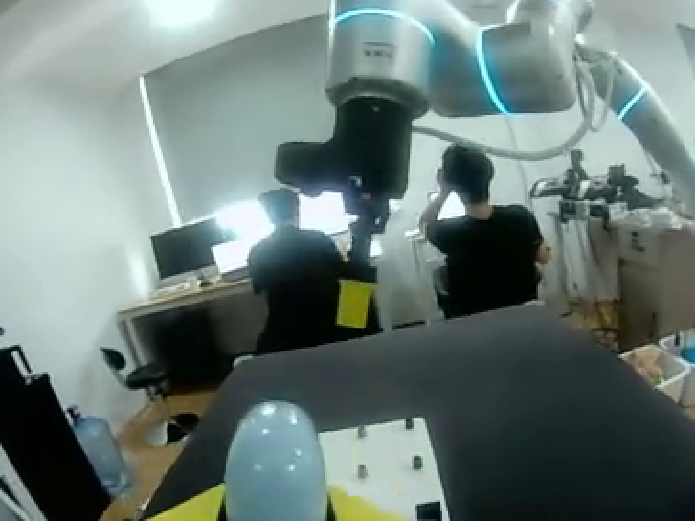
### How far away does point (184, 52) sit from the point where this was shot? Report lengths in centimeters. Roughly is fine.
254 centimeters

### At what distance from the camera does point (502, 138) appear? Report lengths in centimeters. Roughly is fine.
271 centimeters

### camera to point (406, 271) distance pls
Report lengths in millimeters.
2828 millimeters

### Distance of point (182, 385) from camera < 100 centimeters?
No

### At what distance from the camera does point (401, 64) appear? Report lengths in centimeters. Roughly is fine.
31 centimeters

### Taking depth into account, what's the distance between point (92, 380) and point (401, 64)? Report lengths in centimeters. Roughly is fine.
234 centimeters

